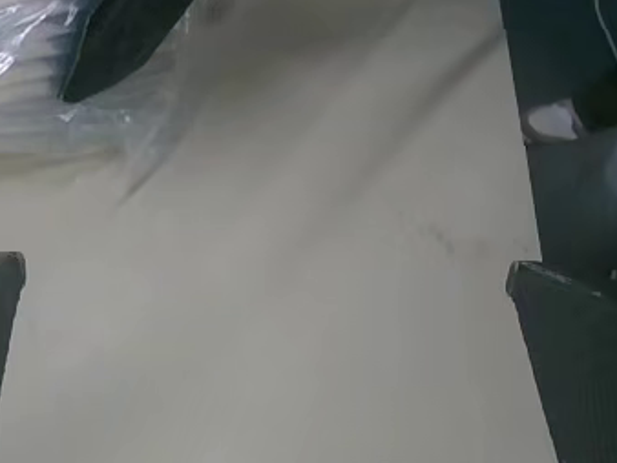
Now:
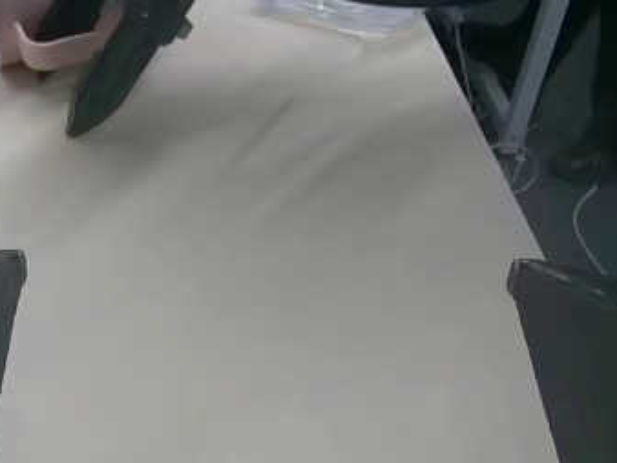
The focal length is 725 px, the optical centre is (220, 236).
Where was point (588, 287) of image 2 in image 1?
on the gripper
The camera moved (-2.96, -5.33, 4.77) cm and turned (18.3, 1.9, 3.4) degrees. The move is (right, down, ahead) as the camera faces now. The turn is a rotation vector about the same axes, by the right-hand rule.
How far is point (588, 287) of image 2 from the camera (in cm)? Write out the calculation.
In image 1: it moves with the camera, so can't triangulate
Depth: about 8.5 cm
